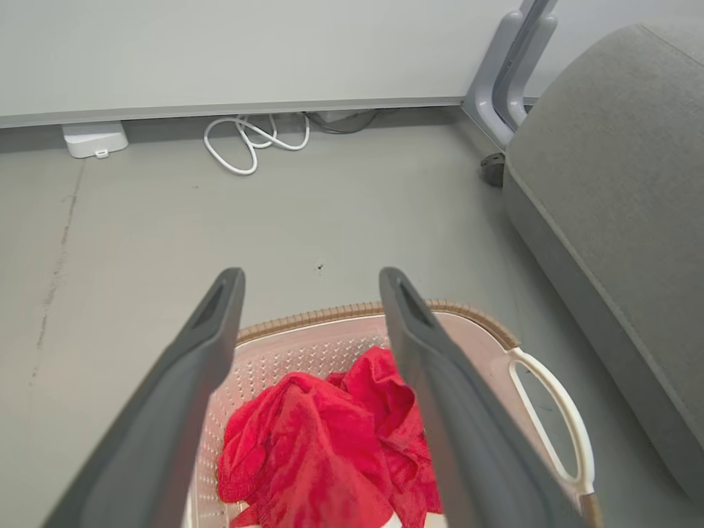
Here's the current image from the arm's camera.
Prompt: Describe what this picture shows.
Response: A gripper's two grey fingers reach over a pale pink basket with red cloth in it, with a grey upholstered piece of furniture to the right and a white cable by a white panel.

Prompt: Any idea how far the spot at pixel (689, 139) is from the spot at pixel (492, 287)? (Unit: centimeters)
Response: 28.9

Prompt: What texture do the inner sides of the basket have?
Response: Rows of small dots or holes

Prompt: What's the range from the camera to the point @ (325, 449)? (Unit: centimeters)
Response: 25.7

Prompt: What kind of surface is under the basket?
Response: It is on a smooth grey floor with a few dark marks.

Prompt: how far between the basket @ (479, 322) and the point @ (325, 449)
(Unit: centimeters)
Response: 17.7

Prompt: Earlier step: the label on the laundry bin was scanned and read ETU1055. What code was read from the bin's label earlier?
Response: ETU1055

Prompt: From where this photo was taken, how far away is the basket @ (479, 322)? (Unit: centimeters)
Response: 34.0

